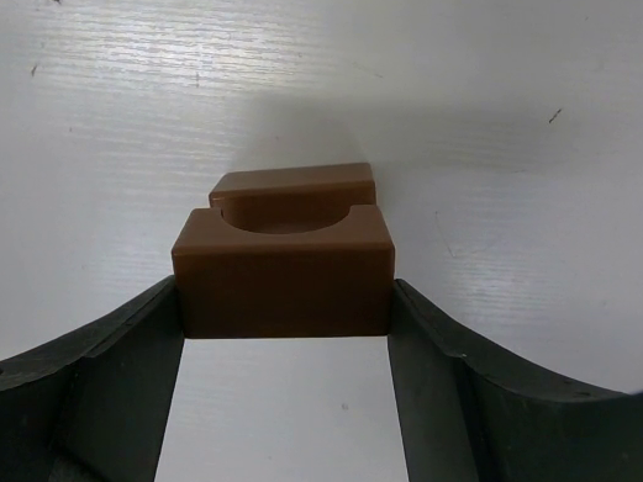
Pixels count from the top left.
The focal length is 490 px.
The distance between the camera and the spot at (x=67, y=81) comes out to 18.5 cm.
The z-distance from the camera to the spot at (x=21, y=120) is 19.1 cm.
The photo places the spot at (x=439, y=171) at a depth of 19.5 cm.
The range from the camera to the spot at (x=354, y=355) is 22.9 cm.
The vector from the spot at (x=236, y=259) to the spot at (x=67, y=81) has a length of 11.9 cm.
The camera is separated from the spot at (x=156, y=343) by 11.7 cm.
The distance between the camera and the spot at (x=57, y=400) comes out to 7.1 cm.
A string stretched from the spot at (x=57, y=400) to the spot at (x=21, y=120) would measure 16.4 cm.
